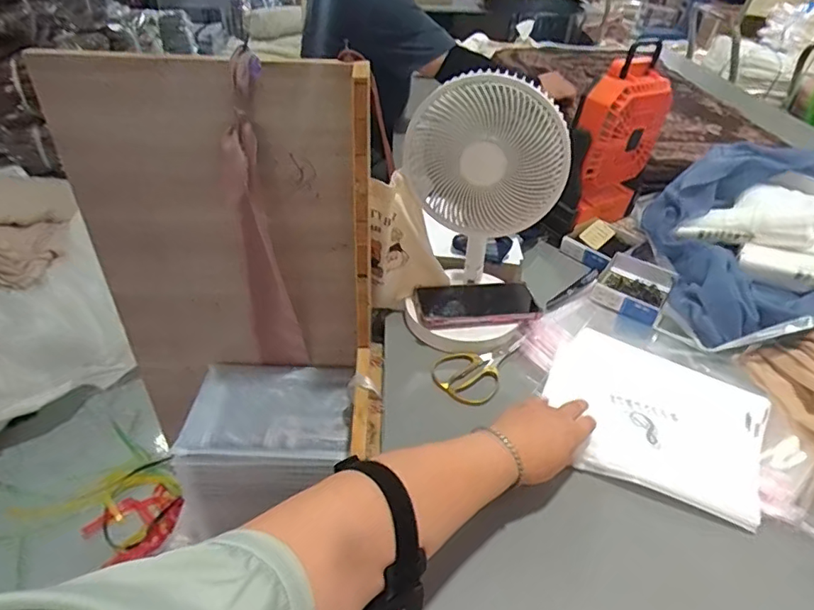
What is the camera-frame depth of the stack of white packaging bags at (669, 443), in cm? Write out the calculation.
Opposite edges: (542, 389), (760, 469)
Actual span across the view ≈ 27.2 cm
Span in the image = √((760 − 542)² + (469 − 389)²) = 232 px
Focal length ≈ 530 px
Distance = focal length × actual span ÷ span in the image = 530 × 27.2 ÷ 232 = 62.1 cm
